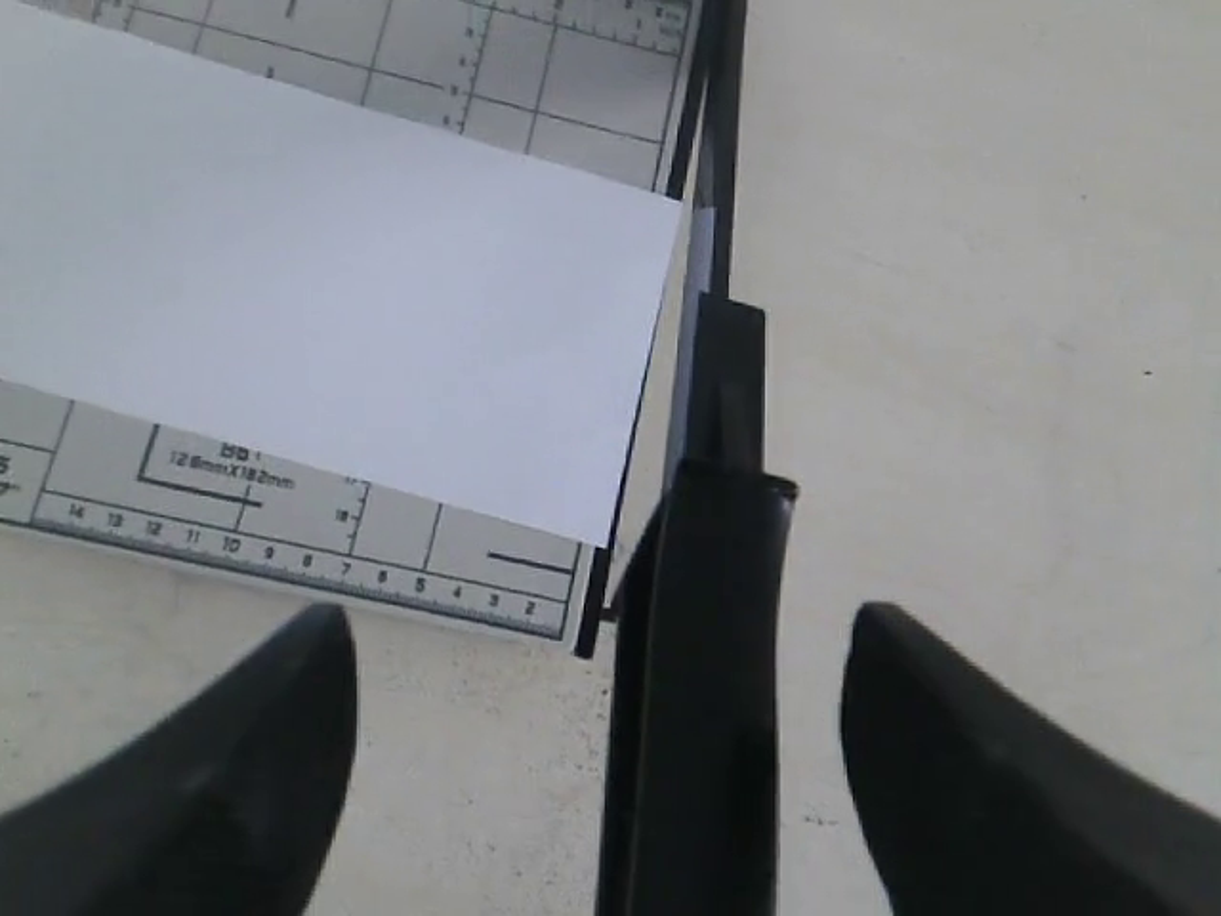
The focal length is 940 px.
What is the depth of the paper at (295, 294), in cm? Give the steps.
True size ≈ 10.3 cm
Edge pixels: (253, 447), (349, 105)
Apparent size = √((349 - 253)² + (447 - 105)²) = 355 px
Distance = focal length · true size / apparent size = 940 · 10.3 / 355 = 27.3 cm
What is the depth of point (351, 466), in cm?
25.6
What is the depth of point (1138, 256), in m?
0.338
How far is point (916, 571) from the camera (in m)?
0.305
